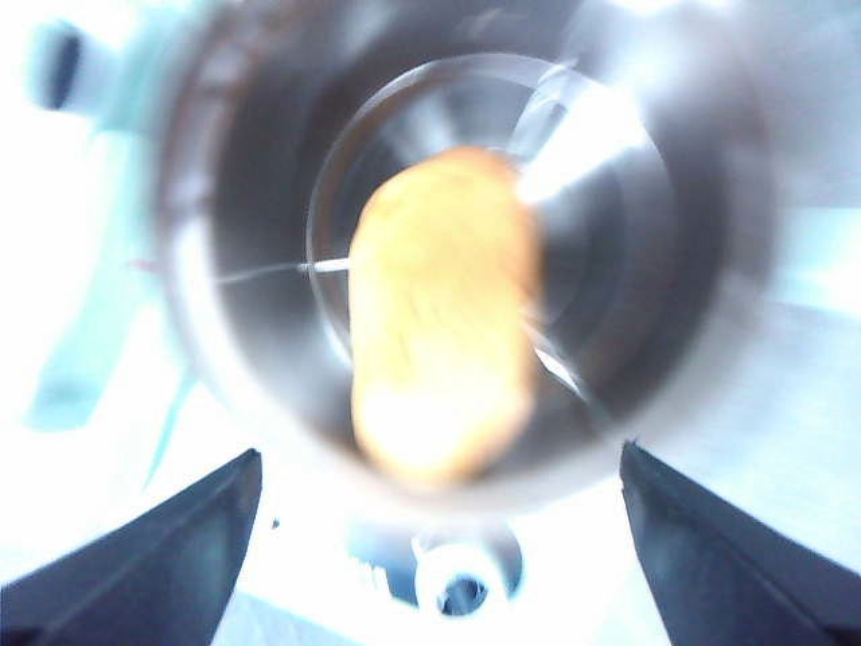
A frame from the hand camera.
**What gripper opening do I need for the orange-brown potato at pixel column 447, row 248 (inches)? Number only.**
2.0

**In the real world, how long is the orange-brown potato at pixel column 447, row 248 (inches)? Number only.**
3.8

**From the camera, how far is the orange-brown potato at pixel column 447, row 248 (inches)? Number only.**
6.6

